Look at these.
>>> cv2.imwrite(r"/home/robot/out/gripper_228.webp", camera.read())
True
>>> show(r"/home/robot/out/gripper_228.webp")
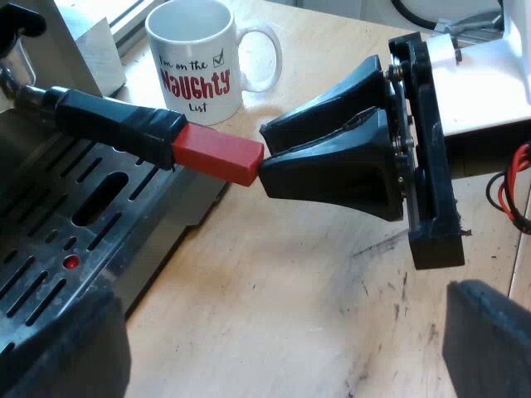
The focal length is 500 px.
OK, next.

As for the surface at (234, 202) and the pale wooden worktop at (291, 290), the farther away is the surface at (234, 202).
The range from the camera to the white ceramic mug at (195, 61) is 0.452 m.
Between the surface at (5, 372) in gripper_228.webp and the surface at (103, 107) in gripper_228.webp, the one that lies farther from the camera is the surface at (103, 107) in gripper_228.webp.
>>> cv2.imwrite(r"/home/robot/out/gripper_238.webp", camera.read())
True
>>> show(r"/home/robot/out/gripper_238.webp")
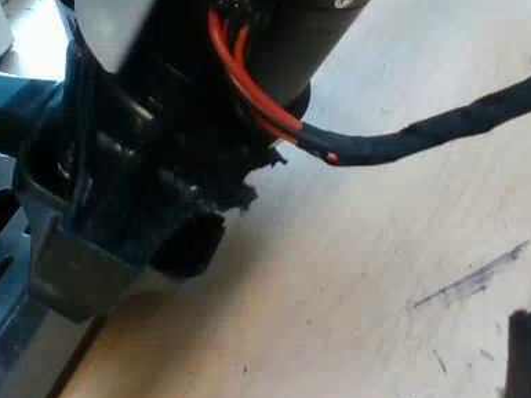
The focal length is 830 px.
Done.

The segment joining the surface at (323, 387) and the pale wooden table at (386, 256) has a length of 0.078 m.
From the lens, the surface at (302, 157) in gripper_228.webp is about 0.247 m away.
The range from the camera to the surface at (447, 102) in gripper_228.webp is 0.214 m.
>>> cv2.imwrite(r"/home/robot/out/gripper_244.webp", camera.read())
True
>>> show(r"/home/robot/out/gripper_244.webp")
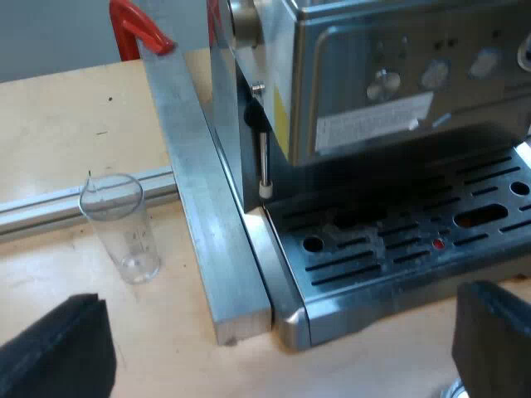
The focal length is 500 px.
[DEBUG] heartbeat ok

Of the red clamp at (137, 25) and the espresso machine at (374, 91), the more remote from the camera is the red clamp.
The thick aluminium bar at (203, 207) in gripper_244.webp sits 0.502 m from the camera.
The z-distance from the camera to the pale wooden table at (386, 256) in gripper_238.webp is 0.410 m.
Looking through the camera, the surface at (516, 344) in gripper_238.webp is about 0.119 m away.
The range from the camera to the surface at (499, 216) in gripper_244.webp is 0.493 m.
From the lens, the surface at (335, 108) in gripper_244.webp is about 0.267 m away.
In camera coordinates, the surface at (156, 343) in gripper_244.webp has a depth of 0.467 m.
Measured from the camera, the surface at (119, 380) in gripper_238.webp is 0.374 m away.
